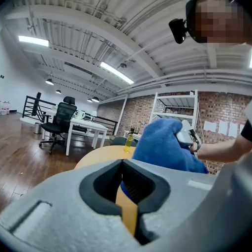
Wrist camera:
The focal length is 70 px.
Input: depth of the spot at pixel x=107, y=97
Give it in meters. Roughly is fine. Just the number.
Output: 5.0
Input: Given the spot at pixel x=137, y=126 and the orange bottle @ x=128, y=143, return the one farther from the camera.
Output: spot at pixel x=137, y=126
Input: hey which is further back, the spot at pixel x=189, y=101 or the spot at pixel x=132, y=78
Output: spot at pixel x=132, y=78
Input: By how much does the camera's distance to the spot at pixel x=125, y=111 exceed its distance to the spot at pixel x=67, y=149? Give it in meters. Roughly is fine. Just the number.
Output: 2.6
